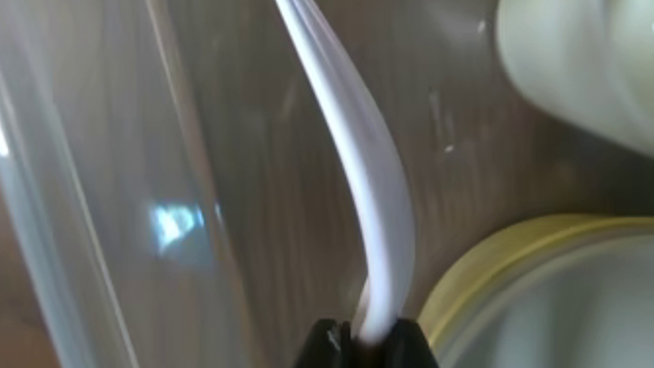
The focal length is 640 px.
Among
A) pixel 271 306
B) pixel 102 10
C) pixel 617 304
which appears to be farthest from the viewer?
pixel 271 306

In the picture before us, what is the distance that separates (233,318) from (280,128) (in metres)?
0.064

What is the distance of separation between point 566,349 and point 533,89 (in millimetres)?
74

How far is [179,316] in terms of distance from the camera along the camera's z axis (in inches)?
8.24

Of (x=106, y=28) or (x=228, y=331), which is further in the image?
(x=228, y=331)

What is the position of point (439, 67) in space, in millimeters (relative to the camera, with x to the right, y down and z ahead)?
(36, -37, 197)

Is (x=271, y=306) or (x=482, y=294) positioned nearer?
(x=482, y=294)

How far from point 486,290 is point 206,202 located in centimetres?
8.9

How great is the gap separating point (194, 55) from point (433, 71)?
7.4 centimetres

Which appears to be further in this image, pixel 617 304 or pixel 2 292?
pixel 2 292

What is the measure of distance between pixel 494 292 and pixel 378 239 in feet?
0.259

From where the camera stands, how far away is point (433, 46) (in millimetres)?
195

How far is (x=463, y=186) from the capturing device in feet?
0.674

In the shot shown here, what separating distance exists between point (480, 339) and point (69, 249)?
0.127m

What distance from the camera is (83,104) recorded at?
0.194 meters

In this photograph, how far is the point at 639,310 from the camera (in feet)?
0.551

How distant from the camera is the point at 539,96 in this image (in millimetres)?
181

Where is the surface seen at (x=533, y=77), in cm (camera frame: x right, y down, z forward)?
(5.6, -2.9, 16.8)

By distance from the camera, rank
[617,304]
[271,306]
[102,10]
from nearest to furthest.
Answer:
[617,304] → [102,10] → [271,306]

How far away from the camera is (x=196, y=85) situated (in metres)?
0.194

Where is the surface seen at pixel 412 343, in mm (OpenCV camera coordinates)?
(11, 21, 84)

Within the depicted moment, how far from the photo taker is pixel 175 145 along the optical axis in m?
0.198

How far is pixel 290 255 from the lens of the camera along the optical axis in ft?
0.679
